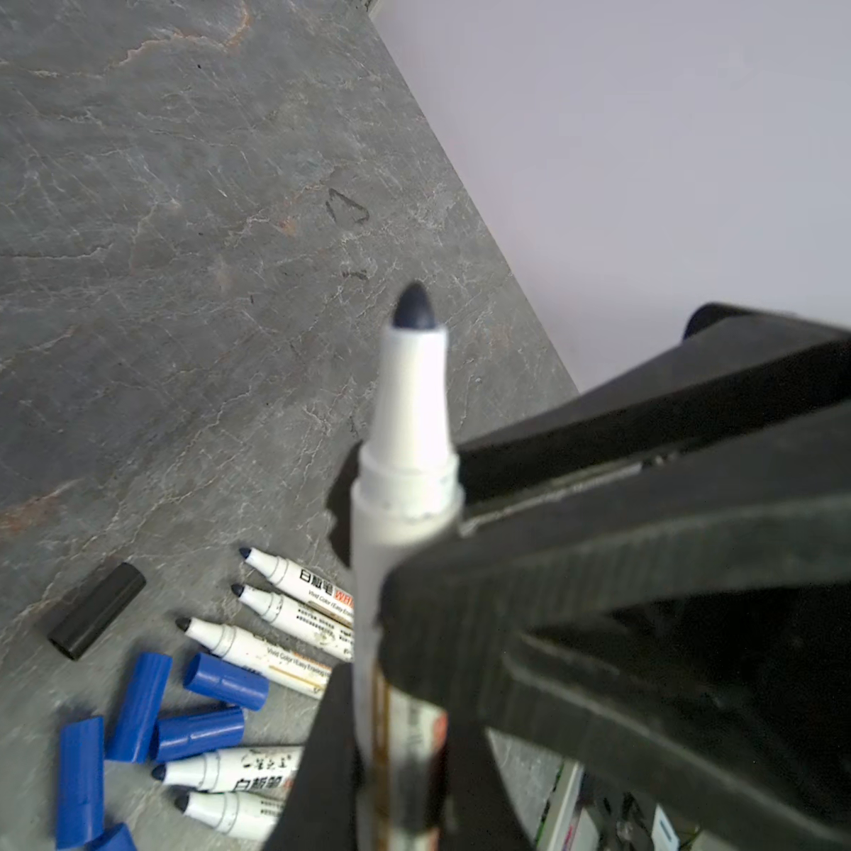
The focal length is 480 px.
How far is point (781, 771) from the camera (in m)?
0.064
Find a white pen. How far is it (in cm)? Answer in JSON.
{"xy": [408, 491], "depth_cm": 5.4}
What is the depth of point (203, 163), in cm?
31.2
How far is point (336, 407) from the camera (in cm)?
31.1
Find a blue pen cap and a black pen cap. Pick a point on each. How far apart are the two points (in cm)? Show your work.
Blue pen cap: at (190, 734), depth ~ 18.5 cm
Black pen cap: at (110, 595), depth ~ 18.5 cm
Difference across the image ~ 5.9 cm
Depth difference = 18.5 - 18.5 = 0.0 cm
Total distance = sqrt(difference across the image**2 + depth difference**2) = sqrt(5.9**2 + 0.0**2) = 5.9 cm
